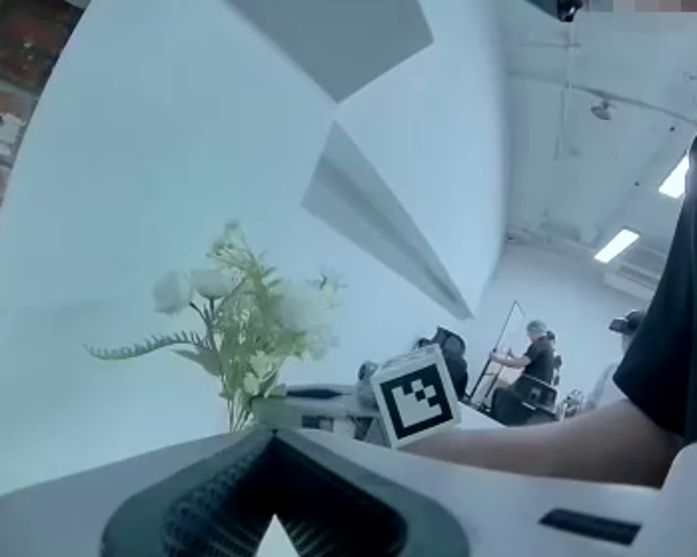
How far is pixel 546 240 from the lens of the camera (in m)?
4.75

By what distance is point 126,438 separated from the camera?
0.36 metres

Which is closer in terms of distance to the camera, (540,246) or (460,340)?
(460,340)

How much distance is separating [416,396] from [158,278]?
1.093 feet

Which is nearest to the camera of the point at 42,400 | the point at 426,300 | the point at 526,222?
the point at 42,400

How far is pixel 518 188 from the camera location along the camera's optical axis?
3.78 m

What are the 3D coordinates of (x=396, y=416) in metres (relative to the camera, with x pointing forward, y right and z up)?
(0.246, 0.043, -0.114)

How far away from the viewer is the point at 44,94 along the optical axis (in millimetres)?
168

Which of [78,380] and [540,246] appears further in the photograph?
[540,246]

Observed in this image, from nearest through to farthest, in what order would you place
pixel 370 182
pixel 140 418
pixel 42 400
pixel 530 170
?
pixel 42 400 → pixel 140 418 → pixel 370 182 → pixel 530 170

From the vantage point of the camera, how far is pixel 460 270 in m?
2.25

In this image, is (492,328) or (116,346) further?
(492,328)

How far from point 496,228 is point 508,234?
190.7cm

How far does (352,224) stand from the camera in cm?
108.3

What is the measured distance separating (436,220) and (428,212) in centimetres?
13.7

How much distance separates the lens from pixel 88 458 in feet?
1.01

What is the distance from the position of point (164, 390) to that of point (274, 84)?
50.8 centimetres

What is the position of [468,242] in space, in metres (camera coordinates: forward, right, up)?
(2.173, 0.855, 0.252)

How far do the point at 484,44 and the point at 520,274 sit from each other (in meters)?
4.32

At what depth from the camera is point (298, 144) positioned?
47.6 cm

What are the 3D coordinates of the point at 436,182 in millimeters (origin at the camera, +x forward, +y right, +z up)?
(1202, 357, 376)

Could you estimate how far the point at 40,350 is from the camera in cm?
22.9

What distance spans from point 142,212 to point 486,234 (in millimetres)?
2988
